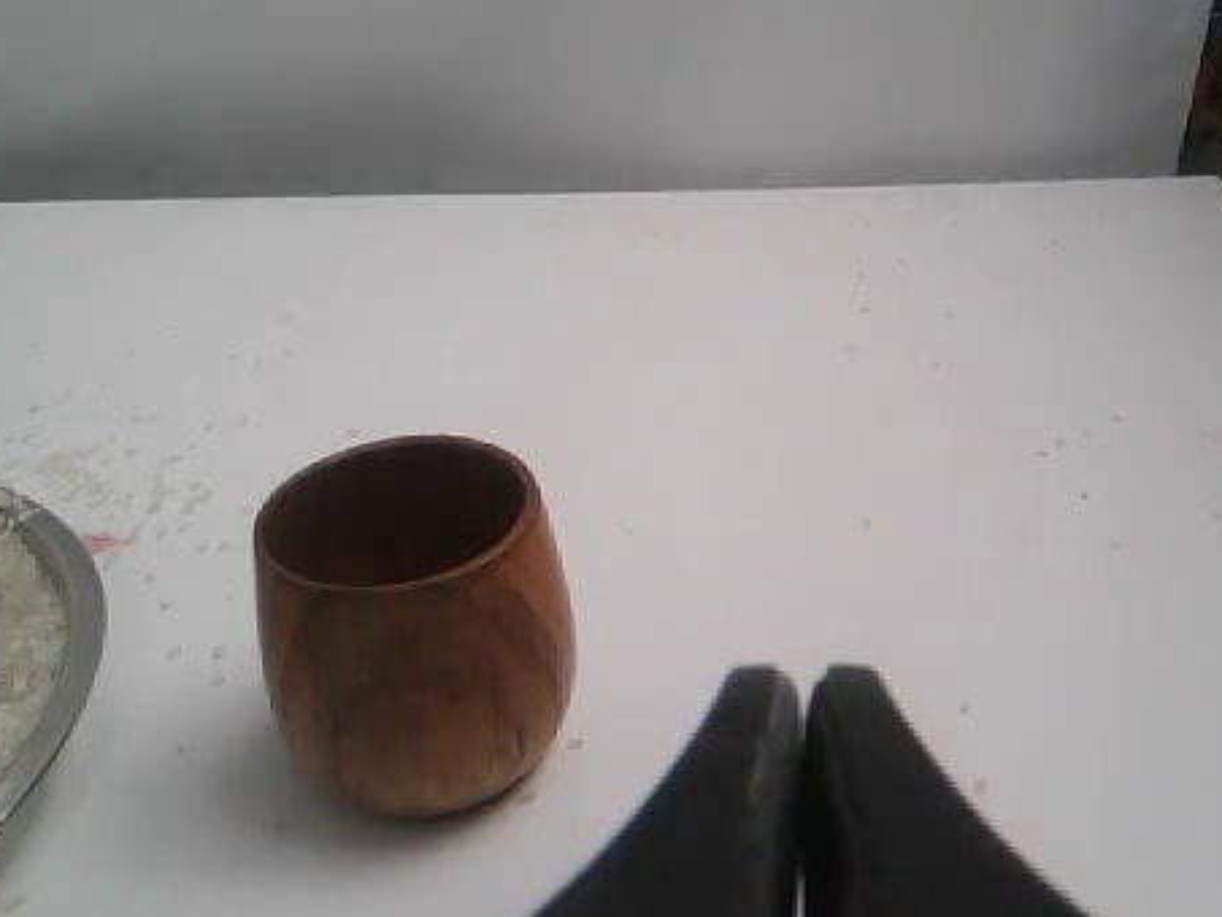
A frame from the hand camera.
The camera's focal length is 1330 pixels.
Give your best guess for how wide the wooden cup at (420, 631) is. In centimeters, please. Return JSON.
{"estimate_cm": 7.5}
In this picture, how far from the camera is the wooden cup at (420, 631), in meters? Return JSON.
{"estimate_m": 0.310}
